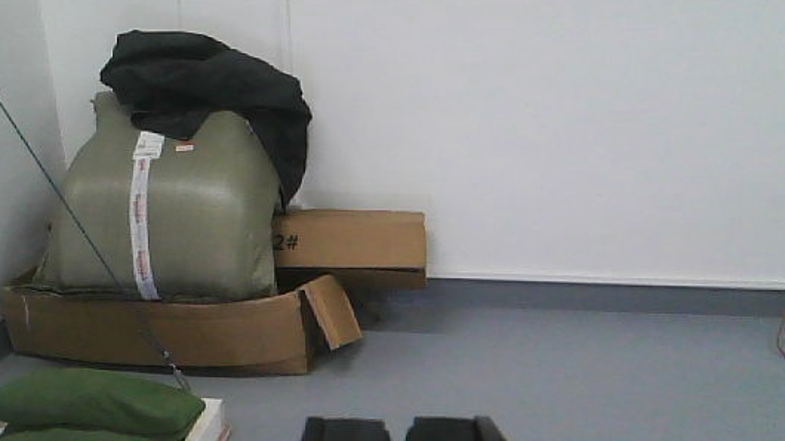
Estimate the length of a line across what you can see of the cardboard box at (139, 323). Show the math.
Physical size ≈ 97.6 cm
Endpoints: (6, 323), (357, 325)
Apparent size = sqrt((357 - 6)^2 + (325 - 323)^2) = 351 px
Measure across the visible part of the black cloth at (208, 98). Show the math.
Physical size ≈ 59.6 cm
Endpoints: (113, 48), (306, 150)
Apparent size = sqrt((306 - 113)^2 + (150 - 48)^2) = 218 px
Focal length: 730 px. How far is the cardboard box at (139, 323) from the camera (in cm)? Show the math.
Distance = focal length * physical size / apparent size = 730 * 97.6 / 351 = 203.0 cm
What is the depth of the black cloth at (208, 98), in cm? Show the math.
Distance = focal length * physical size / apparent size = 730 * 59.6 / 218 = 199.6 cm
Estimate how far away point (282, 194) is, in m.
2.21
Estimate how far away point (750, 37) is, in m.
2.14
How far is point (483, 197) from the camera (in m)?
2.37
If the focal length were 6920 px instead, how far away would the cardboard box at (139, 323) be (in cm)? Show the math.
Distance = focal length * physical size / apparent size = 6920 * 97.6 / 351 = 1924.2 cm
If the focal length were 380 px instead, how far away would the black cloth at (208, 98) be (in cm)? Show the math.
Distance = focal length * physical size / apparent size = 380 * 59.6 / 218 = 103.9 cm
